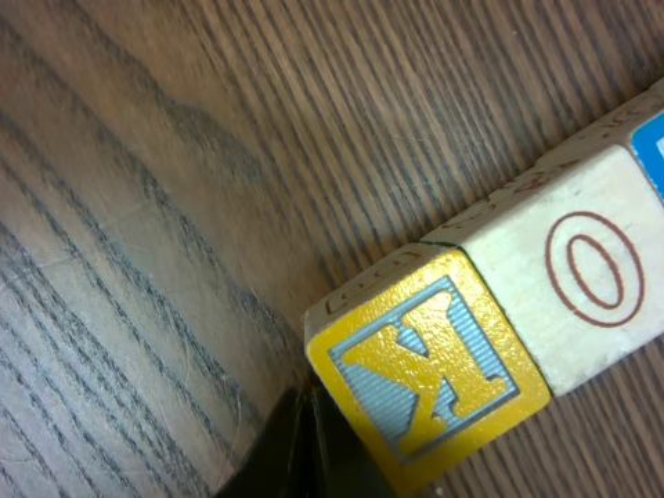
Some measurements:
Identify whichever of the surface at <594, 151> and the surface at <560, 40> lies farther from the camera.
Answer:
The surface at <560, 40>.
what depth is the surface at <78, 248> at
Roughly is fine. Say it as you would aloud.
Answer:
Ten centimetres.
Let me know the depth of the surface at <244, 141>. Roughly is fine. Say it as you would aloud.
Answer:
Ten centimetres.
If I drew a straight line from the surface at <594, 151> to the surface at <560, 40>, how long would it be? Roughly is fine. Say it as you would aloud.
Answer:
Four centimetres.
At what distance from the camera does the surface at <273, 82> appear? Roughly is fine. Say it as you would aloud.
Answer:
Ten centimetres.
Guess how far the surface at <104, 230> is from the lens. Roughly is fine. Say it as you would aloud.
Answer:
Ten centimetres.
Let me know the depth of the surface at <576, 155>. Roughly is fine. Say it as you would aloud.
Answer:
Nine centimetres.
